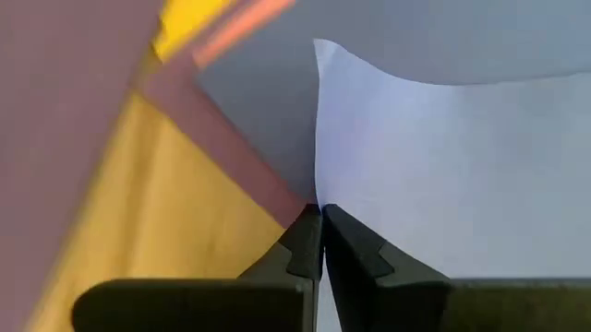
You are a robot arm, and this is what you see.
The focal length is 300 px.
What's the range from the camera to the spot at pixel (476, 106)? Measure in mm. Format: JSON

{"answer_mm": 158}

What's the range from the camera to the spot at pixel (261, 271)? Measure in mm. Format: JSON

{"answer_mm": 60}

What's the range from the camera to the spot at pixel (214, 107)? Measure in mm. Format: JSON

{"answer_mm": 168}

What's the range from the camera to the spot at pixel (142, 95)? Measure in mm. Format: JSON

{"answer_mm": 172}

What's the range from the camera to the spot at pixel (11, 48)? Measure in mm. Format: JSON

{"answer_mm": 184}

What's the range from the camera to the spot at pixel (346, 90)? Measure in mm. Format: JSON

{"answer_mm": 164}

Find the depth of the spot at pixel (271, 43). Measure in mm. Format: JSON

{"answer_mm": 176}

Any idea how far the spot at pixel (346, 90) is from the spot at pixel (142, 95)? Measure in mm. Format: JSON

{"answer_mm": 117}

